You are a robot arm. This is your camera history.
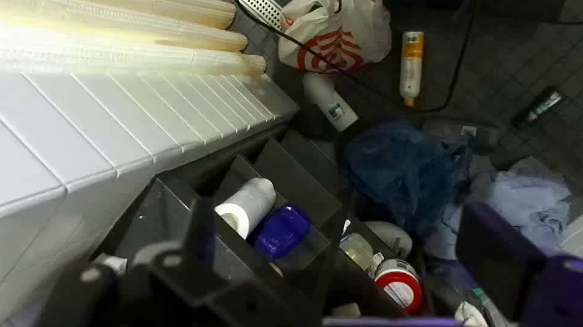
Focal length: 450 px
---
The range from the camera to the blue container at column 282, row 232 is 82.0 cm.
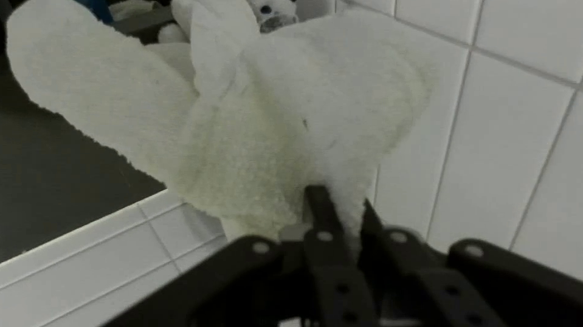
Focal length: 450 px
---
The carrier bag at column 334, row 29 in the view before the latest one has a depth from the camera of 114.9 cm.
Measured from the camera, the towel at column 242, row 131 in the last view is 16.5 cm away.
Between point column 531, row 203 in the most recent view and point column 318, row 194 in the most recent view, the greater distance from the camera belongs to point column 531, row 203 in the most recent view.
